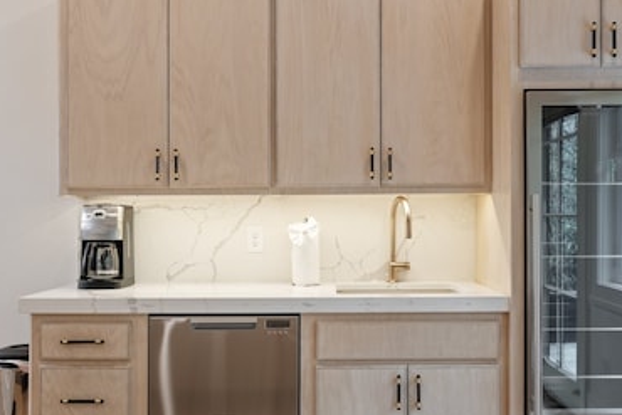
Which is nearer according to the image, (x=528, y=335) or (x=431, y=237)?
(x=528, y=335)

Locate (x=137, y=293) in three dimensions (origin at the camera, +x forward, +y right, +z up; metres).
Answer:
(2.94, -0.72, -0.36)

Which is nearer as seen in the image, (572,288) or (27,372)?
(572,288)

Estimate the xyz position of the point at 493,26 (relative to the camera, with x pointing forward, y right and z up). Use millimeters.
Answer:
(2931, 779, 775)

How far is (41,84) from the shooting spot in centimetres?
348

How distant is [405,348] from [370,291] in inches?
19.3

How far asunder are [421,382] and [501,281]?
0.53 metres

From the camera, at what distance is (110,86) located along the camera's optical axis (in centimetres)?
308

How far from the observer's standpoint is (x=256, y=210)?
3412 mm

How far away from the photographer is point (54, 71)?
11.4 ft

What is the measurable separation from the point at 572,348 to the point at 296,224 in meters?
1.34

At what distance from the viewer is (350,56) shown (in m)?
3.02

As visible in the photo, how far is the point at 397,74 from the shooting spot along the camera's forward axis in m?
3.01

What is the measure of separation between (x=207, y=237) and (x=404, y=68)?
1.25 metres

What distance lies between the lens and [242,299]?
2.77 m

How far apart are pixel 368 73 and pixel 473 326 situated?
117 cm

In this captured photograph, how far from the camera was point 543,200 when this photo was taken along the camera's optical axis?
2621 mm

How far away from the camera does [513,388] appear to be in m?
2.64

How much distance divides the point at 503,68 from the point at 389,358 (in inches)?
49.1

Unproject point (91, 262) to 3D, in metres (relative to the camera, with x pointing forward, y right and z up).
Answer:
(3.08, -0.95, -0.24)
